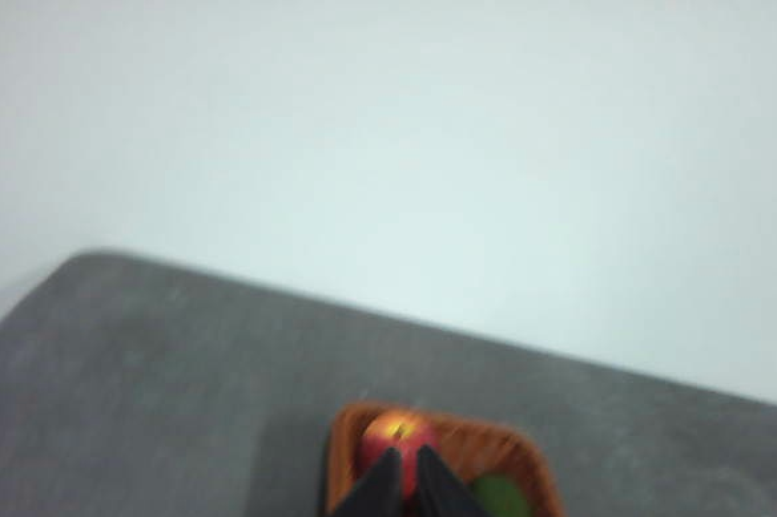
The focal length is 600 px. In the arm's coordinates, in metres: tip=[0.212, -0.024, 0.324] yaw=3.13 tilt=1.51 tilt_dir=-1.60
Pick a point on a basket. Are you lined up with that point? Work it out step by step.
Basket: at (532, 459)
Where the gripper would land, going straight down: below the image
Offset right in the image ~ 0.174 m
Offset up in the image ~ 0.346 m
Image right, in the arm's axes = (cos(yaw), sin(yaw)) = (cos(3.13), sin(3.13)) = (-1.000, 0.012)
Image up, in the arm's axes = (-sin(yaw), cos(yaw)) = (-0.012, -1.000)
Move = offset right * image right + offset up * image up = 0.174 * (-1.000, 0.012) + 0.346 * (-0.012, -1.000) = (-0.178, -0.344) m
Target = tip + move = (0.212, -0.024) + (-0.178, -0.344) = (0.034, -0.368) m
Length of the move = sqrt((-0.178)**2 + (-0.344)**2) = 0.387 m
Lined up (within 0.02 m)? 0.387 >= 0.02, so no
